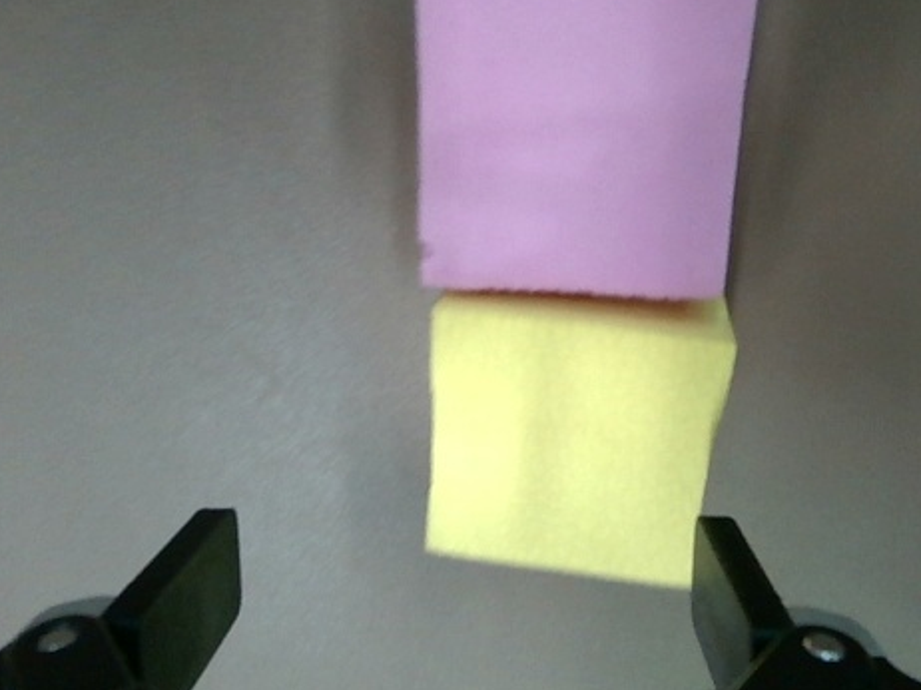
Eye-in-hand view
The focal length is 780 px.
**Give the two-axis move, ignoring depth, that centers the gripper on the pink block at (583,76). Answer in cm.**
2.2 to the right / 9.8 up

**Give the distance from the end effector fingertips to the yellow block at (579,405). Answer in cm. Digits only.**
4.0

